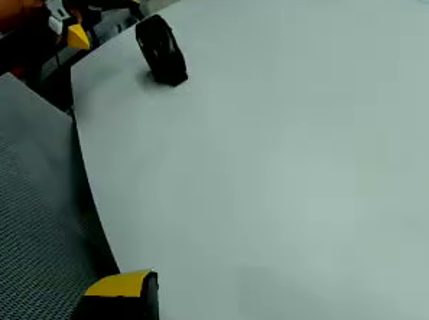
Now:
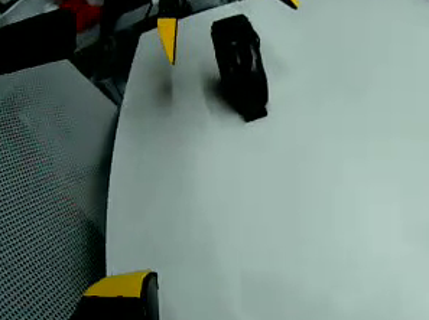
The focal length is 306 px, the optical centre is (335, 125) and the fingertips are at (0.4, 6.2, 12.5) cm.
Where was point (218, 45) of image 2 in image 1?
[144, 40]
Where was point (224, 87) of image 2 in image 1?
[153, 71]
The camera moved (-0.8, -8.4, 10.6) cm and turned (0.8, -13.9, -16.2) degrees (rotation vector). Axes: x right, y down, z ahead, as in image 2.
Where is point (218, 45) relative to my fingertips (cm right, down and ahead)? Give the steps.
Same point in image 1: (144, 40)
Lens distortion: too large to triangulate
Depth by eye ≈ 29.3 cm
Right of the camera ≈ -12.1 cm
Down from the camera ≈ -8.3 cm
From the fingertips = (right, down, depth) − fingertips = (-12.1, -8.3, 29.3) − (0.4, 6.2, 12.5) = (-12.5, -14.5, 16.8) cm
Would closing now pinch that exact spot? no
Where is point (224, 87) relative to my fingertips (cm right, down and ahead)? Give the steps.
Same point in image 1: (153, 71)
Lens distortion: too large to triangulate
Depth by eye ≈ 31.6 cm
Right of the camera ≈ -12.1 cm
Down from the camera ≈ -4.1 cm
From the fingertips = (right, down, depth) − fingertips = (-12.1, -4.1, 31.6) − (0.4, 6.2, 12.5) = (-12.5, -10.3, 19.1) cm
Would closing now pinch that exact spot? no
